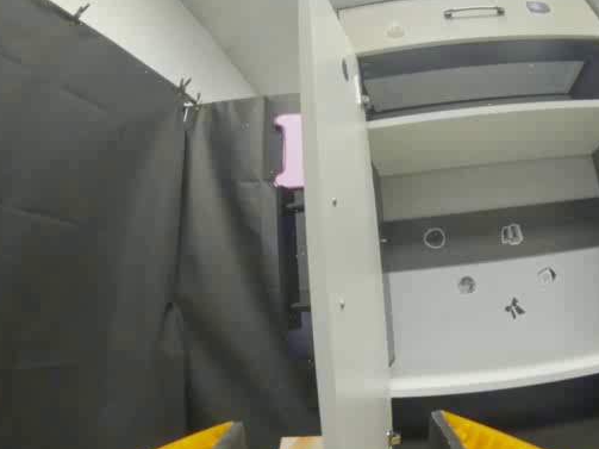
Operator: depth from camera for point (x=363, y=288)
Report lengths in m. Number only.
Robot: 0.429
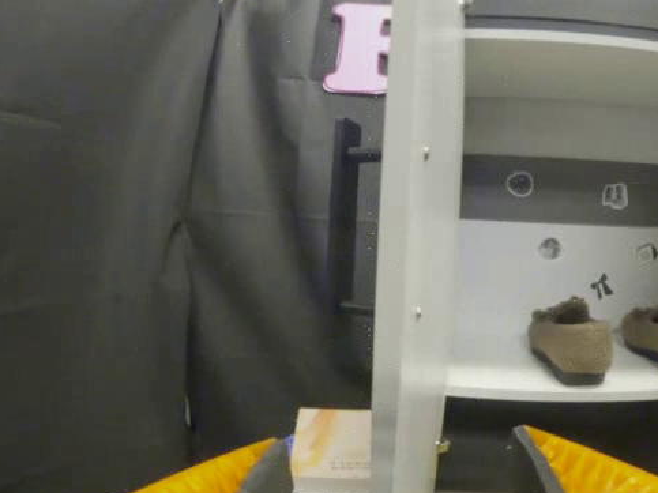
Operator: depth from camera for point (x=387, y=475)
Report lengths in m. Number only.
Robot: 0.252
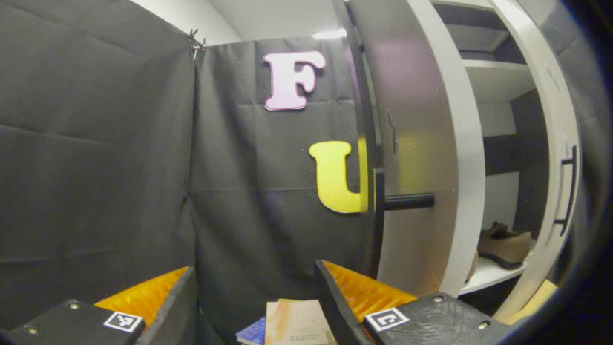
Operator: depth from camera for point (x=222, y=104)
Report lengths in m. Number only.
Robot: 0.989
